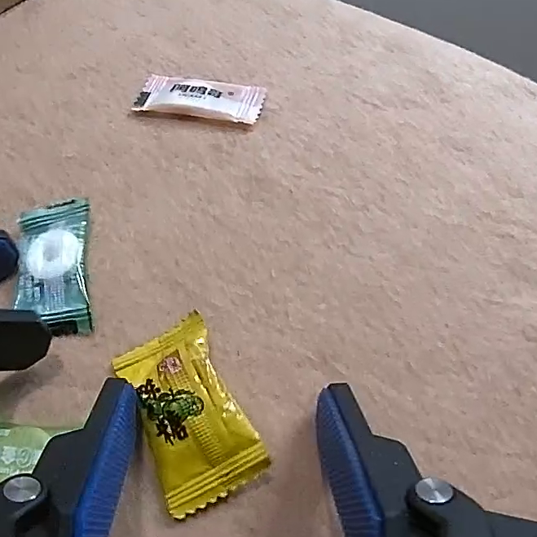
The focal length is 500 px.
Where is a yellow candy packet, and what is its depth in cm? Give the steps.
Position in the image: (205, 445)
Edge pixels: (145, 435), (230, 394)
Apparent size = √((230 − 145)² + (435 − 394)²) = 94 px
Real size ≈ 2.3 cm
Distance = focal length × real size ÷ apparent size = 500 × 2.3 ÷ 94 = 12.2 cm
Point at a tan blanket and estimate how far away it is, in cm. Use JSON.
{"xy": [531, 305], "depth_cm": 13.6}
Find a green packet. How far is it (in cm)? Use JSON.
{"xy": [55, 232], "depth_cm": 15.8}
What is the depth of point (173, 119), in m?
0.186
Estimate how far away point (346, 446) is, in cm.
9.2
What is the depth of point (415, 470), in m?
0.083
